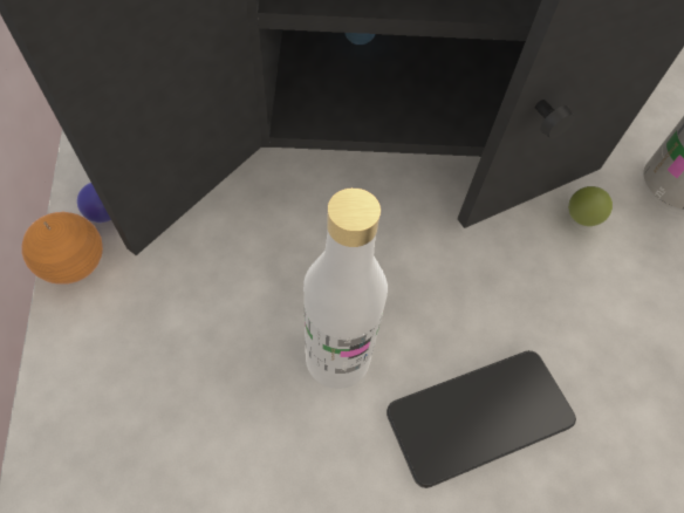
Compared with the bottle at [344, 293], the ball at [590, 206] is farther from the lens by 8.3 inches.
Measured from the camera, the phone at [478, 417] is 18.8 inches away.
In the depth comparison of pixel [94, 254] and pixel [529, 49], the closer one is pixel [529, 49].
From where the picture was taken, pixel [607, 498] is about 18.0 inches away.
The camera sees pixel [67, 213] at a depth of 20.1 inches.
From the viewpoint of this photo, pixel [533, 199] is 24.3 inches away.
